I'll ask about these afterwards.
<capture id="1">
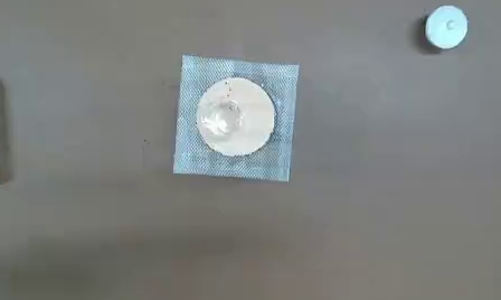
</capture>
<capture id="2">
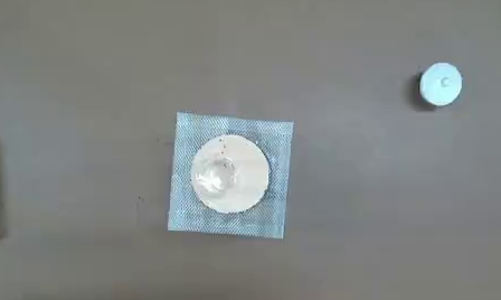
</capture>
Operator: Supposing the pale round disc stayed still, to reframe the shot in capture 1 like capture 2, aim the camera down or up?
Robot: up
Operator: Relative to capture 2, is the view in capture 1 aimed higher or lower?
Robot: lower
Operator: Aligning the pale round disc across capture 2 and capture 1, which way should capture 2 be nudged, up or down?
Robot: up
